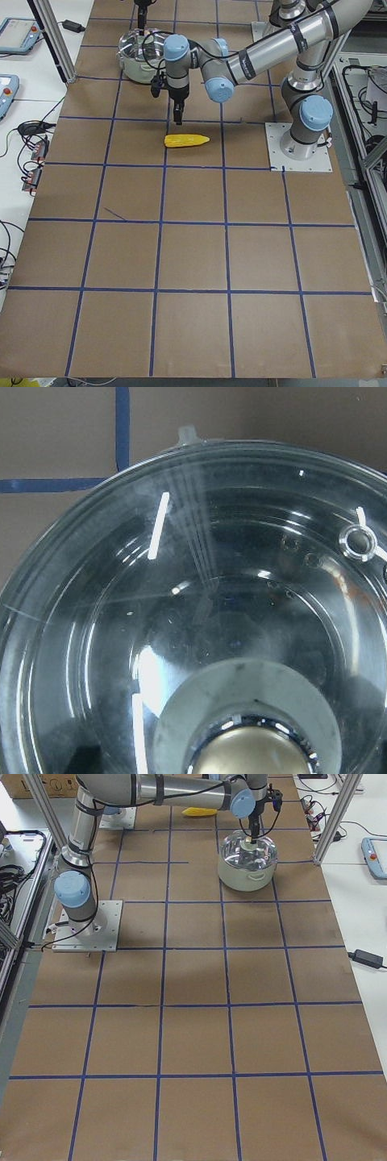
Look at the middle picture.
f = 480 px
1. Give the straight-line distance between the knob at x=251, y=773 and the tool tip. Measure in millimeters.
12
